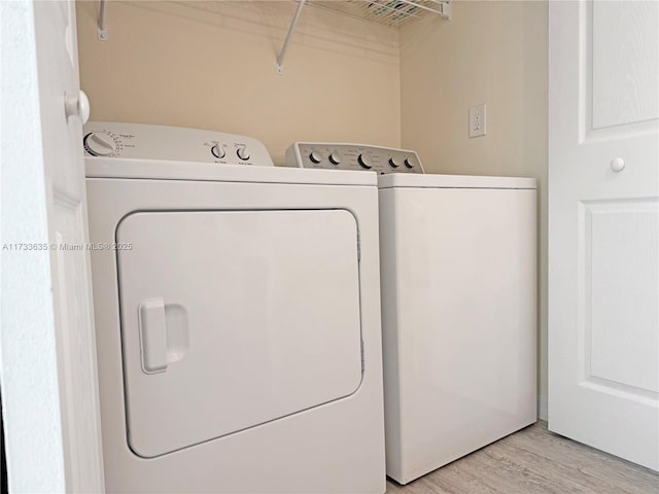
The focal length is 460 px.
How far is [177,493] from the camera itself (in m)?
0.91

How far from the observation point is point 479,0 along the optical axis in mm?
1738

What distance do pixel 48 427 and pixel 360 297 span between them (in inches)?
35.4

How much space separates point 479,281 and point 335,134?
914 millimetres

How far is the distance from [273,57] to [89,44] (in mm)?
645

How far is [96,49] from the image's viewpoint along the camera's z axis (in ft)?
4.73

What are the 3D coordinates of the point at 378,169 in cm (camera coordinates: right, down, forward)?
(18, -28, 169)

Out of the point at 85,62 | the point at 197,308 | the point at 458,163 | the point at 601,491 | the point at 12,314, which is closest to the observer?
the point at 12,314

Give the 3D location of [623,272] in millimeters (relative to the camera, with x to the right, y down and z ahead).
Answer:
(842, 72, 1320)

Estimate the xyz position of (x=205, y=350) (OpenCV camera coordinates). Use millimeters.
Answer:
(-250, 209, 930)

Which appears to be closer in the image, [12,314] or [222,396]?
[12,314]

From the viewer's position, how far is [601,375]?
1.38m

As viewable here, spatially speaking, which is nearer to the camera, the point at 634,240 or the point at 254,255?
the point at 254,255

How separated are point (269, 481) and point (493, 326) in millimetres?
831

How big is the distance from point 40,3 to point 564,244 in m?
1.49

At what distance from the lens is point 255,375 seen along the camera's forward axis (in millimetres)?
996

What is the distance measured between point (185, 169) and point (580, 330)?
4.13 ft

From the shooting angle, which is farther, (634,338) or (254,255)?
(634,338)

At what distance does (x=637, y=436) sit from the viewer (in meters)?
1.30

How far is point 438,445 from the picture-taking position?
4.35ft

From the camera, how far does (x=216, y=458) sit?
954 mm

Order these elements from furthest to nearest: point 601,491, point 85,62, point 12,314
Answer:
point 85,62 > point 601,491 > point 12,314

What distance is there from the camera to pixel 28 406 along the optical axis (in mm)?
297
